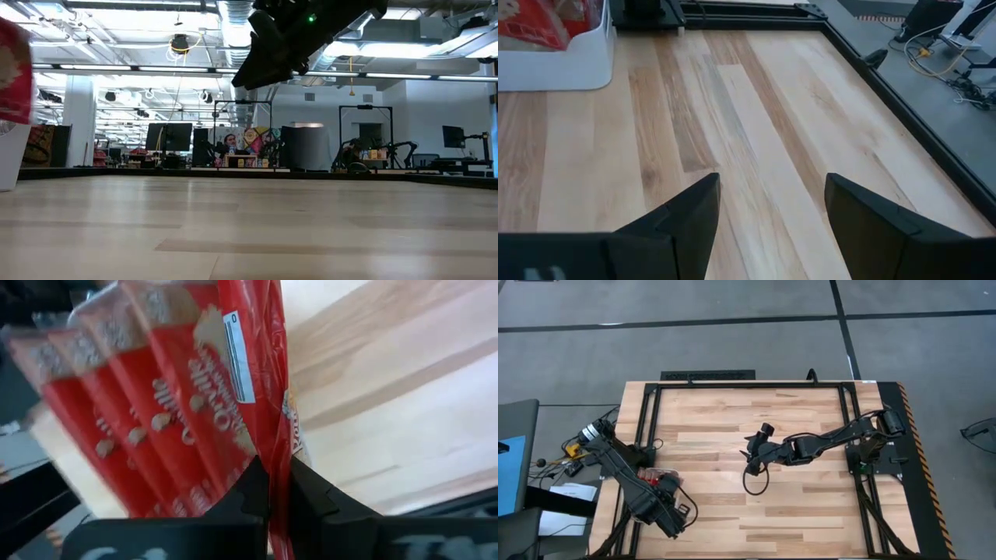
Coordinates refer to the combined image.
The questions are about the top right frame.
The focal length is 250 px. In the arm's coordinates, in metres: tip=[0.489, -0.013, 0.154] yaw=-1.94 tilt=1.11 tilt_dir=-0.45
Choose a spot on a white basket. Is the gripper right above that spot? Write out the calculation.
White basket: at (556, 65)
Spot straight below the gripper: (733, 278)
Error right in the picture: about -0.219 m
Error up in the picture: about 0.193 m
Picture right, in the arm's axes = (cos(yaw), sin(yaw)) = (cos(-1.94), sin(-1.94)) = (-0.361, -0.933)
Picture up, in the arm's axes = (-sin(yaw), cos(yaw)) = (0.933, -0.361)
Move = error right * picture right + error up * picture up = -0.219 * (-0.361, -0.933) + 0.193 * (0.933, -0.361) = (0.259, 0.135) m
Goal = tip + move = (0.489, -0.013) + (0.259, 0.135) = (0.748, 0.122) m
Distance to move = sqrt(0.259^2 + 0.135^2) = 0.292 m
Lined up (within 0.02 m)? 0.292 >= 0.02, so no
